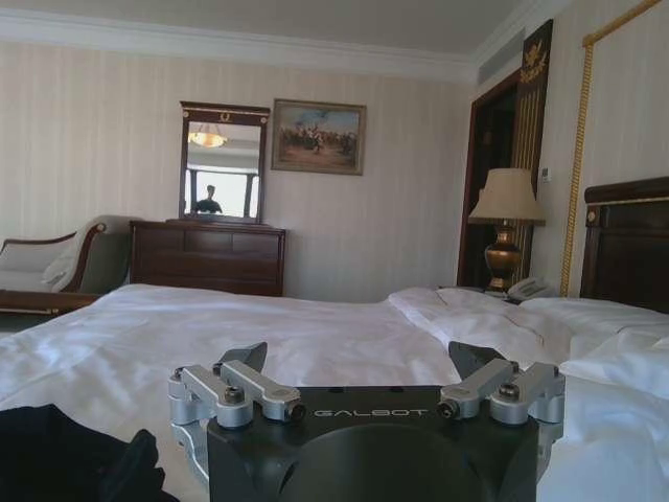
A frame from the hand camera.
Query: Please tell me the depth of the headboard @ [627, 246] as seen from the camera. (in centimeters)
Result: 174 cm.
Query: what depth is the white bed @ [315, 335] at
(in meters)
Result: 1.08 m.
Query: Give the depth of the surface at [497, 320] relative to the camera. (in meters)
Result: 1.09 m.
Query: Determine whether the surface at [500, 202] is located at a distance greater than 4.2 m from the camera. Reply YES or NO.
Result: NO.
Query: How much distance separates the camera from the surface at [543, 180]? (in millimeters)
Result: 2471 mm.
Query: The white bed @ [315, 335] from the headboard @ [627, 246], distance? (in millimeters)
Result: 1477 mm.
